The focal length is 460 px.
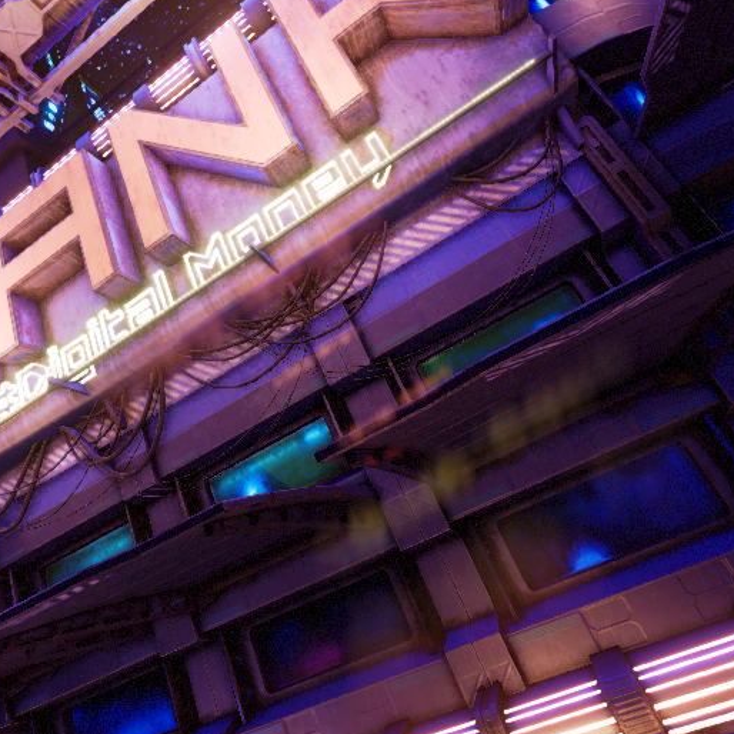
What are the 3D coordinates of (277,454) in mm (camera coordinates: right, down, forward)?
(-1820, 1782, 9118)

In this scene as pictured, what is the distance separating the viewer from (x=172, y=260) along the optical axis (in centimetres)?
859

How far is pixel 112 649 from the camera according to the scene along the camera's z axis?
857 cm

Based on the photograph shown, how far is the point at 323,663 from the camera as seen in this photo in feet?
26.1

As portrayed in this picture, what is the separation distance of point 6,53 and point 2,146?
29.0 ft

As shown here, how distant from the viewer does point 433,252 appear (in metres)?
8.21

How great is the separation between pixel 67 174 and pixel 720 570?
13.1 meters

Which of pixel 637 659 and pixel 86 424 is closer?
pixel 637 659

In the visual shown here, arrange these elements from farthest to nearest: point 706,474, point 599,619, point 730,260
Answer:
1. point 706,474
2. point 599,619
3. point 730,260

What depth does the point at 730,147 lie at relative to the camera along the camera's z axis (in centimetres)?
723

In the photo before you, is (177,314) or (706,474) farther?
(177,314)

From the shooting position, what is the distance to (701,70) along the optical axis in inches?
254

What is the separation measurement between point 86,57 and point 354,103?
282 inches

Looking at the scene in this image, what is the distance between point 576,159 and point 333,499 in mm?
6464

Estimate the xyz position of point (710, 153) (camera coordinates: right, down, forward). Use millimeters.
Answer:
(5161, -3209, 7191)

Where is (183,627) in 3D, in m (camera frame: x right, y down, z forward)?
(-3.34, 4.73, 8.03)

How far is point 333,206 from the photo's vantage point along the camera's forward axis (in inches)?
308

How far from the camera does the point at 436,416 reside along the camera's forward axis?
3919 mm

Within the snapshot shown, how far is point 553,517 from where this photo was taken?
24.0 ft

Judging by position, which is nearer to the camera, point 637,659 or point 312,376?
point 637,659

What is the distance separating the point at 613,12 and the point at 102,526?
46.8ft

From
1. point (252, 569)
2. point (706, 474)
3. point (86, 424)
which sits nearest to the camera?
point (706, 474)

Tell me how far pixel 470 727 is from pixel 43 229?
12116 mm
